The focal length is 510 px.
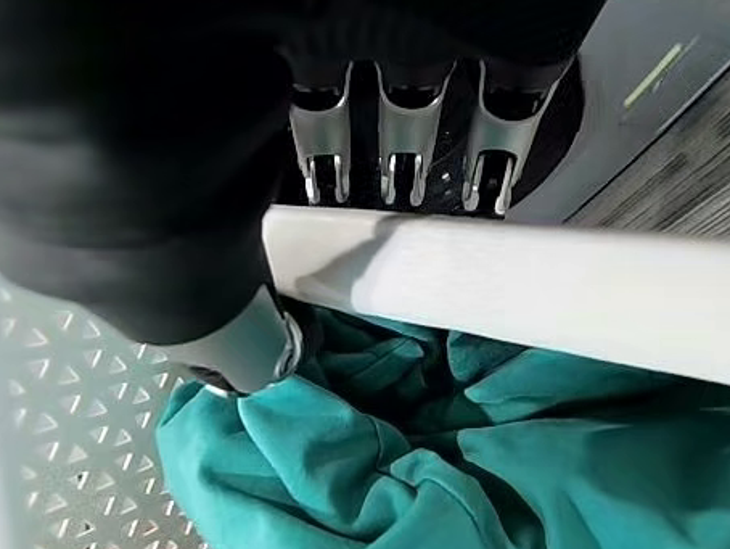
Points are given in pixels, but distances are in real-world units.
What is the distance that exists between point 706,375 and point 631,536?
51mm

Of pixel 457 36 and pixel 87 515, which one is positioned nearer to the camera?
pixel 457 36

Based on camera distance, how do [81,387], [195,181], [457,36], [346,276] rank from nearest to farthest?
[195,181] → [457,36] → [346,276] → [81,387]

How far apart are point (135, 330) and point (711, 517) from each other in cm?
12.1

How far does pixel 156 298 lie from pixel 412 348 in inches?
3.18

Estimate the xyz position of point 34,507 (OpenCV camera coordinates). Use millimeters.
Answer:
(-107, 76, 163)

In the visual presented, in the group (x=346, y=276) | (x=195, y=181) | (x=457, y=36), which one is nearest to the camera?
(x=195, y=181)

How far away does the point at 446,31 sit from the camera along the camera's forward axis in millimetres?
84

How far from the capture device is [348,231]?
4.42 inches

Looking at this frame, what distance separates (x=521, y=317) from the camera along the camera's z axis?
0.088m

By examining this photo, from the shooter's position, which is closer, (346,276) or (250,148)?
(250,148)

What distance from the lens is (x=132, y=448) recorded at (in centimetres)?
18.3

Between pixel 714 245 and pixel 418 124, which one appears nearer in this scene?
pixel 714 245

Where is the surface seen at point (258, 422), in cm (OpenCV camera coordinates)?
(-2.9, 4.0, 13.6)

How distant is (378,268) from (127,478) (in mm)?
141

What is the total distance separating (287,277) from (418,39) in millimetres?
59

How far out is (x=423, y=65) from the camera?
0.322ft

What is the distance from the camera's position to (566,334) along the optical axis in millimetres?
85

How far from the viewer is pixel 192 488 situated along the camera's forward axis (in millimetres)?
154

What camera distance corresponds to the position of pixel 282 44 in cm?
6.6

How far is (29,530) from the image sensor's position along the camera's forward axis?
16.3cm

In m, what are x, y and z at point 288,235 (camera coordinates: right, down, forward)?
(-0.018, -0.009, 0.120)
